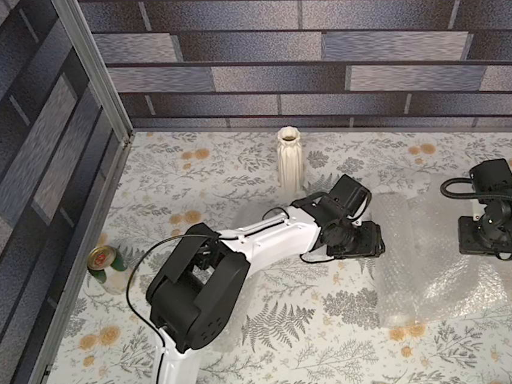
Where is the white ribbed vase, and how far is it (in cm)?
(289, 139), 98.0 cm
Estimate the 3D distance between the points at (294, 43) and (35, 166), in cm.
62.2
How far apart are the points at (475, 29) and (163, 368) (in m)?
0.96
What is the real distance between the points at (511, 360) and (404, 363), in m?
0.21
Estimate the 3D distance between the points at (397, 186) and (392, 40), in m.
0.36
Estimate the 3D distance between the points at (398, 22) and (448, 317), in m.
0.67
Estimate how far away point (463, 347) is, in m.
0.86
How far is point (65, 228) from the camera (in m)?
1.00
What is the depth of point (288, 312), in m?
0.91
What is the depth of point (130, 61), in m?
1.10
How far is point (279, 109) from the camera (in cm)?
122.0
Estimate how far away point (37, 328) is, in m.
0.89
